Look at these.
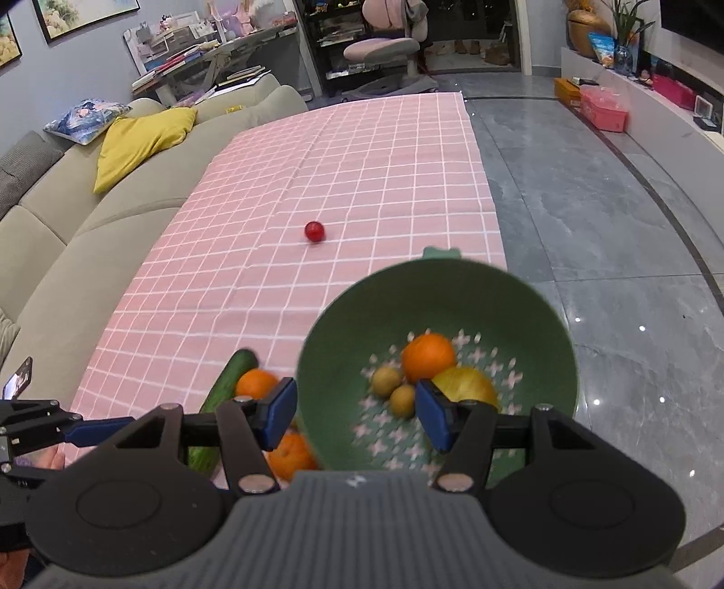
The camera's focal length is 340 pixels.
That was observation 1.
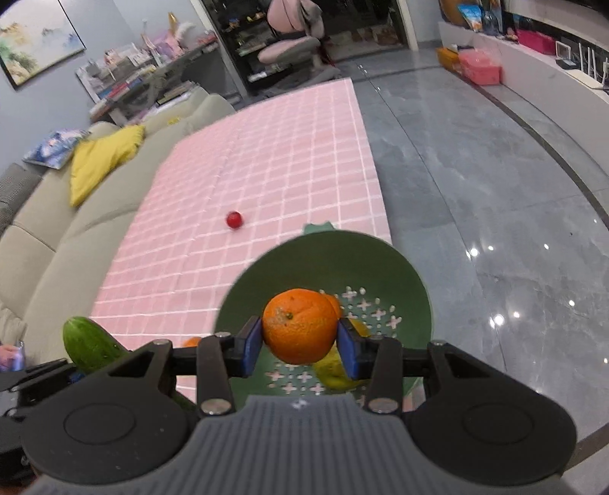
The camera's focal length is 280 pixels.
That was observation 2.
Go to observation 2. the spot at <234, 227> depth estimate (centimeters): 47
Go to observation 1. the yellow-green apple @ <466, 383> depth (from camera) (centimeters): 22
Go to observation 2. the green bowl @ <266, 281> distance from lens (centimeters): 30
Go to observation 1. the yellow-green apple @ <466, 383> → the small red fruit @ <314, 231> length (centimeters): 30
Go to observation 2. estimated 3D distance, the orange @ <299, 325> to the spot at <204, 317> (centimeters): 30
